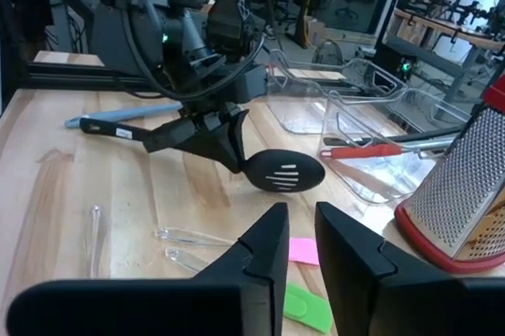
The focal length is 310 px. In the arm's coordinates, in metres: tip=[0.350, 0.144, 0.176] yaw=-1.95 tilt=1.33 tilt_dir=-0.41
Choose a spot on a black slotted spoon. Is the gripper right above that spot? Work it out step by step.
Black slotted spoon: pixel (283, 172)
Spot straight below the gripper: below the image
Error right in the image ≈ 0.011 m
Error up in the image ≈ 0.209 m
Image right, in the arm's axes = (cos(yaw), sin(yaw)) = (cos(-1.95), sin(-1.95)) = (-0.370, -0.929)
Image up, in the arm's axes = (-sin(yaw), cos(yaw)) = (0.929, -0.370)
Move = error right × image right + error up × image up = 0.011 × (-0.370, -0.929) + 0.209 × (0.929, -0.370) = (0.190, -0.088) m
New position = tip + move = (0.350, 0.144) + (0.190, -0.088) = (0.540, 0.056) m
Distance to move = √(0.190² + (-0.088)²) = 0.209 m
Lined up (within 0.02 m)? 0.209 ≥ 0.02, so no
